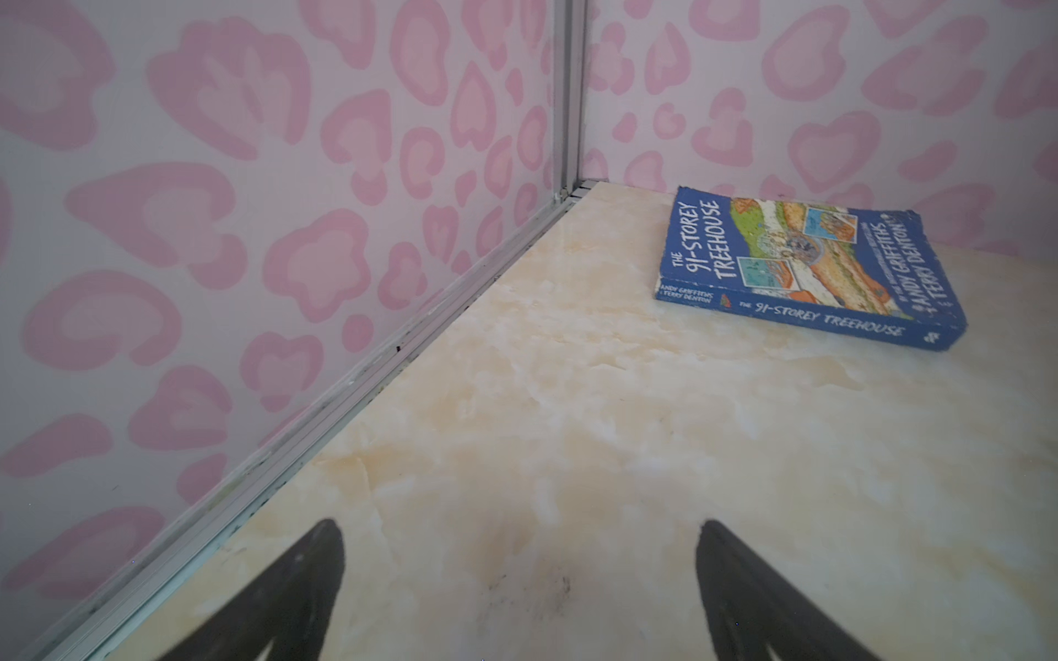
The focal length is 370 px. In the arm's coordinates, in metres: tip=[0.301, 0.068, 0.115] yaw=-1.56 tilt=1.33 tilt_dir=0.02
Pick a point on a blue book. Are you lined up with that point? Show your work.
Blue book: pixel (802, 269)
Where the gripper would land if lowered straight down: (521, 649)
Error right in the image ~ 0.232 m
Error up in the image ~ 0.214 m
Image right, in the arm's axes = (cos(yaw), sin(yaw)) = (cos(-1.56), sin(-1.56)) = (0.011, -1.000)
Image up, in the arm's axes = (-sin(yaw), cos(yaw)) = (1.000, 0.011)
Move = error right * image right + error up * image up = 0.232 * (0.011, -1.000) + 0.214 * (1.000, 0.011) = (0.217, -0.230) m
New position = tip + move = (0.301, 0.068) + (0.217, -0.230) = (0.518, -0.162) m
Length of the move = sqrt(0.217**2 + (-0.230)**2) = 0.316 m
Lined up (within 0.02 m)? 0.316 >= 0.02, so no
